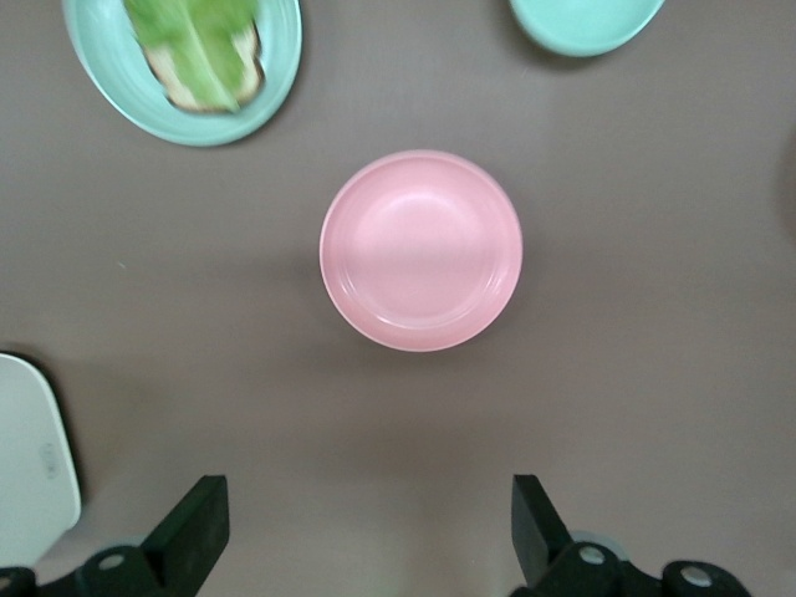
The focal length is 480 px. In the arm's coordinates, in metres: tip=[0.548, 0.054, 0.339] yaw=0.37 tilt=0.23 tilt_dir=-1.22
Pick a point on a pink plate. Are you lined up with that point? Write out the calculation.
Pink plate: at (421, 236)
Where the gripper would land: (392, 258)
Error right in the picture ≈ 0.029 m
Error up in the picture ≈ 0.021 m
Picture right, in the arm's axes = (cos(yaw), sin(yaw)) = (cos(0.37), sin(0.37)) = (0.932, 0.362)
Picture up, in the arm's axes = (-sin(yaw), cos(yaw)) = (-0.362, 0.932)
Move = error right · picture right + error up · picture up = 0.029 · (0.932, 0.362) + 0.021 · (-0.362, 0.932) = (0.019, 0.030) m
New position = tip + move = (0.548, 0.054) + (0.019, 0.030) = (0.567, 0.084) m
Distance to move = √(0.019² + 0.030²) = 0.036 m
Lined up (within 0.02 m)? 0.036 ≥ 0.02, so no
